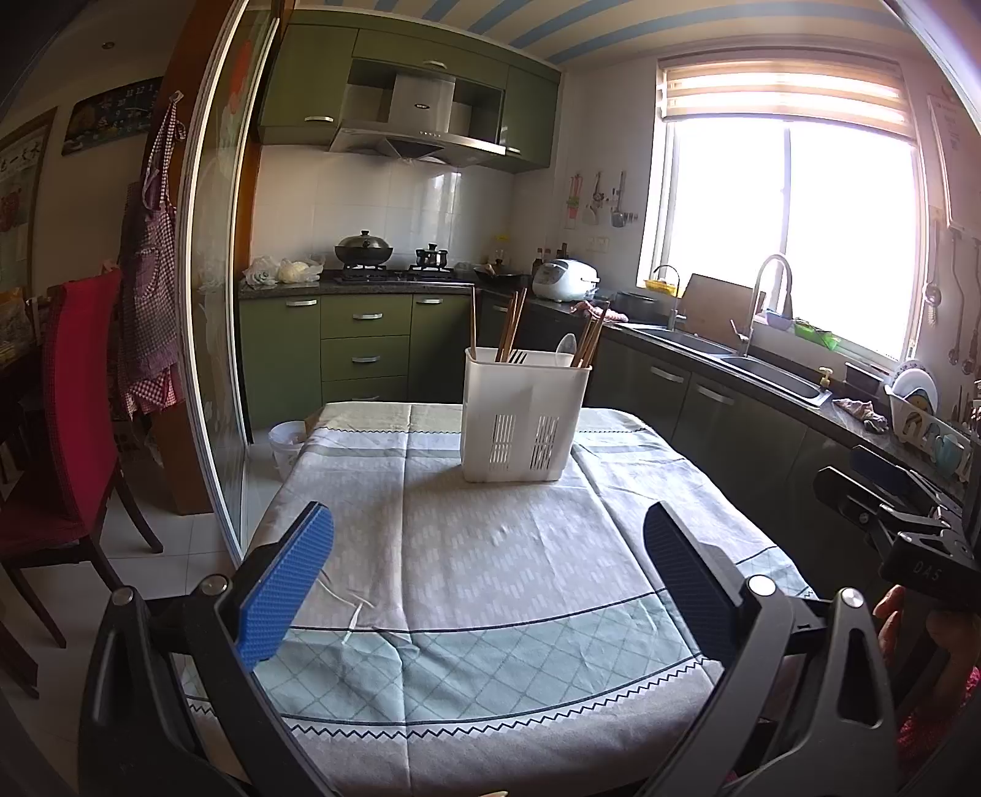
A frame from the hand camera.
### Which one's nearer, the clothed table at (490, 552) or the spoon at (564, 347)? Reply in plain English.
Should be the clothed table.

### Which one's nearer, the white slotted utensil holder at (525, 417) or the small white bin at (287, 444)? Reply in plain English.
Should be the white slotted utensil holder.

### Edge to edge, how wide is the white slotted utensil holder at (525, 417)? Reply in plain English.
Roughly 0.139 metres.

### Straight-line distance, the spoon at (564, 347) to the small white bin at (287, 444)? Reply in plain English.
approx 1.349 metres

